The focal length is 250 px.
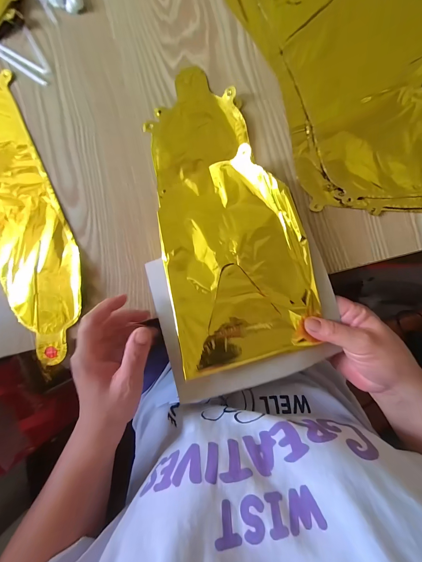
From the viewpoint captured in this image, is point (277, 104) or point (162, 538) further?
point (277, 104)

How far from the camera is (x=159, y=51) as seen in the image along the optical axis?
0.32 meters

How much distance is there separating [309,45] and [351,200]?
20.0cm

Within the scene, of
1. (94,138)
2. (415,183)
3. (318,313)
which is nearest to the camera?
(318,313)

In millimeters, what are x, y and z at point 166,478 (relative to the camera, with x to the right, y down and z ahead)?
(-37, 162, 203)

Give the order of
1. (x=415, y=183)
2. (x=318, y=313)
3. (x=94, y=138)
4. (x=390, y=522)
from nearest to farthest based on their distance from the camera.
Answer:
(x=390, y=522)
(x=318, y=313)
(x=415, y=183)
(x=94, y=138)

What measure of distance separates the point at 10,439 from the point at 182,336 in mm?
863

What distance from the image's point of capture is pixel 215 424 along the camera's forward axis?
0.24 m

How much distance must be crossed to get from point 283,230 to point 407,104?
0.22m

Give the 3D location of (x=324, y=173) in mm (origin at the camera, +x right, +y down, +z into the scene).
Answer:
(135, -129, 297)

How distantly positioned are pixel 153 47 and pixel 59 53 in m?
0.13

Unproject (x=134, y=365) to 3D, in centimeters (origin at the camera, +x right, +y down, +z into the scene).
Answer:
(-6.8, 7.5, 22.0)

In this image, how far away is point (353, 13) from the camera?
0.30 meters

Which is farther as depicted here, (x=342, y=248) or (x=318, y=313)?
(x=342, y=248)

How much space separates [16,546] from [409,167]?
22.63 inches

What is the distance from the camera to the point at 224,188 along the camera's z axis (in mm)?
294

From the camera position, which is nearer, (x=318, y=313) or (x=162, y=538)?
(x=162, y=538)

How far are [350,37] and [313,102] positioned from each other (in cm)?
9.2

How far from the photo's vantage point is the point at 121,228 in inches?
12.15

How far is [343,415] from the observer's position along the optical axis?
30.0 cm

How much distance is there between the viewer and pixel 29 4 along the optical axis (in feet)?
1.07

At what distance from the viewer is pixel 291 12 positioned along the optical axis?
0.31 metres

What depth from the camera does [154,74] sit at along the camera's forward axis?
0.32m
